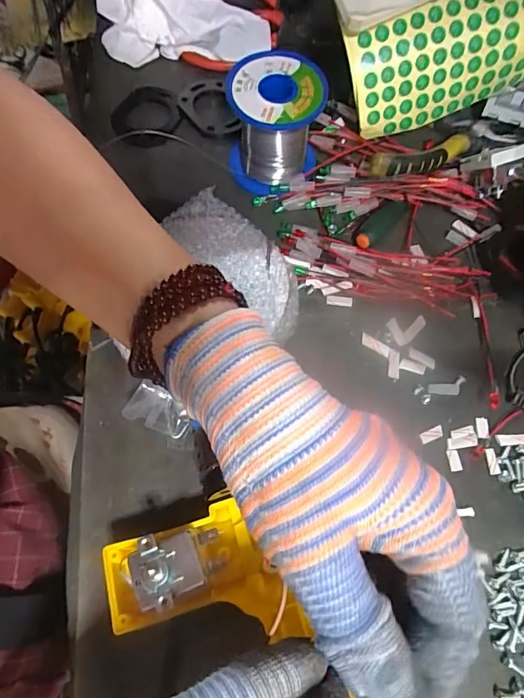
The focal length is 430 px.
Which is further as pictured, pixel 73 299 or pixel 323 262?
pixel 323 262

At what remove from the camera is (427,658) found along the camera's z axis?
132 millimetres

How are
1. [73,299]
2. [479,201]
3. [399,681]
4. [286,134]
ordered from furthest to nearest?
[479,201]
[286,134]
[73,299]
[399,681]

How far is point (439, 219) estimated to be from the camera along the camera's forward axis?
33.5 cm

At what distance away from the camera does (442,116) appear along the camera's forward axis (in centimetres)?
35.6

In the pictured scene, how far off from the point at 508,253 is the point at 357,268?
11.4cm

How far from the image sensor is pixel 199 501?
252mm

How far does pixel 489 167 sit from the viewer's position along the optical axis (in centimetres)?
32.2

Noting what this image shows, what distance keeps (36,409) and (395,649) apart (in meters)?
0.38

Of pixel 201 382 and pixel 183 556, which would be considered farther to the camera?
pixel 183 556

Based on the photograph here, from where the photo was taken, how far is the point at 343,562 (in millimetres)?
125

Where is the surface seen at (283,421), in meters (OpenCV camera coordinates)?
(0.007, 0.024, 0.136)

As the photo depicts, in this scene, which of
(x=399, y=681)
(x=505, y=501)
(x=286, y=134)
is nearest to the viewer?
(x=399, y=681)

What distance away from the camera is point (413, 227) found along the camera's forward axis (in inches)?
13.08

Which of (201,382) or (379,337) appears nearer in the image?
(201,382)

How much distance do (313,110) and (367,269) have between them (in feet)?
0.35

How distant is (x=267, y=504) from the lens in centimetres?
12.8

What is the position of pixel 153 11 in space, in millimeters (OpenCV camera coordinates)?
(-89, -275, 388)

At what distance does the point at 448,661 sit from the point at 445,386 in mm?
181

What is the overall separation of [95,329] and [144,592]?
0.17m

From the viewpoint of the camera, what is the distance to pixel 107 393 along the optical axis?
28.0 centimetres

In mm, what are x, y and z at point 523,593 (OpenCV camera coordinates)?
(150, 141, 235)

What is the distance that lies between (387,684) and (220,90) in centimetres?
41.5
